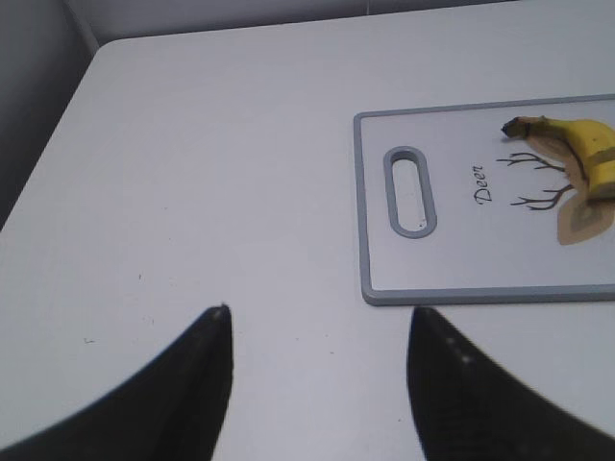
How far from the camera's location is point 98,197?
47.8 cm

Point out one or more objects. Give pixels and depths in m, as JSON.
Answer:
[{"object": "board", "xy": [461, 289], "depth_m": 0.361}, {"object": "banana", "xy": [581, 148], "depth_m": 0.416}]

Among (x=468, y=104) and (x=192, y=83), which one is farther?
(x=192, y=83)

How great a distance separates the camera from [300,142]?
0.498 meters

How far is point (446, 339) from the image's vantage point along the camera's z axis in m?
0.099

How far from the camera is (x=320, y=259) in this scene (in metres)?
0.399

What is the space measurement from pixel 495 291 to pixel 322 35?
421 millimetres

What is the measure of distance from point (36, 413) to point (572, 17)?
693mm

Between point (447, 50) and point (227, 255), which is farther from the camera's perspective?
point (447, 50)

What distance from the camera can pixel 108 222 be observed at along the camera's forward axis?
0.455 metres

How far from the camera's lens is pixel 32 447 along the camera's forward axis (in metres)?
0.062

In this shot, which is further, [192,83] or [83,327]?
[192,83]

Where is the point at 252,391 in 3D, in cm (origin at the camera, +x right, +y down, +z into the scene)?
(-4.1, 12.4, 33.5)

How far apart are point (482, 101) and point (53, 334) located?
0.464 m

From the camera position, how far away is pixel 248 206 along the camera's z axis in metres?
0.448

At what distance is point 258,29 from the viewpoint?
0.657m

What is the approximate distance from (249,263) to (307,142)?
0.157 meters

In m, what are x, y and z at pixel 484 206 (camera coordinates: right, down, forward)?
(0.151, -0.008, 0.409)
